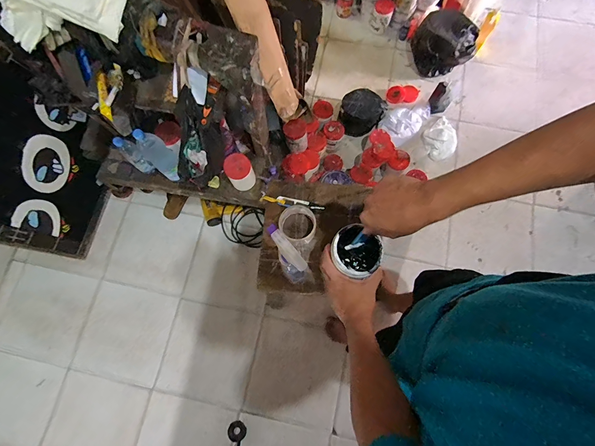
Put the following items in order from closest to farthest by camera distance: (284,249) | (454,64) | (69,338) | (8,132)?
(284,249)
(8,132)
(69,338)
(454,64)

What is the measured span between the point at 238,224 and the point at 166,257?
0.389 m

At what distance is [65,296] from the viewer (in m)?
1.424

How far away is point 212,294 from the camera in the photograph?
1462 mm

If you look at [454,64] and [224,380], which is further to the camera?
[454,64]

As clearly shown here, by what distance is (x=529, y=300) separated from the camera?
1.065ft

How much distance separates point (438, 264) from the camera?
4.704ft

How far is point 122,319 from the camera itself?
4.578 ft

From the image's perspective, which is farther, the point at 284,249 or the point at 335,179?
the point at 335,179

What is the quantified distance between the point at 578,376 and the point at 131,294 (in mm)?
1575

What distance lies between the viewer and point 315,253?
709 mm

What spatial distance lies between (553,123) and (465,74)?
1.676m

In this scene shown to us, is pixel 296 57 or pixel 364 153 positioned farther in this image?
pixel 364 153

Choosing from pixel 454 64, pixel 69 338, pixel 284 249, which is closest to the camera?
pixel 284 249

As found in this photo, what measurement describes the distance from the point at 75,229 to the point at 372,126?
5.160 feet

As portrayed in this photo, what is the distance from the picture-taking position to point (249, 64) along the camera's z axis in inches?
31.34

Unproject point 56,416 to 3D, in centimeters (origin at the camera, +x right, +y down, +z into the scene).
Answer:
(-105.8, 84.7, 130.5)

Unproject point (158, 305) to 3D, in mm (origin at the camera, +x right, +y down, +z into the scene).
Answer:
(-666, 394, 1426)

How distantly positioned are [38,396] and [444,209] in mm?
1800

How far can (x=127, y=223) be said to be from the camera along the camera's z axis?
1469mm

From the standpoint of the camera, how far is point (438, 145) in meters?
1.533

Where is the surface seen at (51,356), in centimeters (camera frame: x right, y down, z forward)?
(-112.6, 60.9, 136.1)

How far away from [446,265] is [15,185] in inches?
75.23
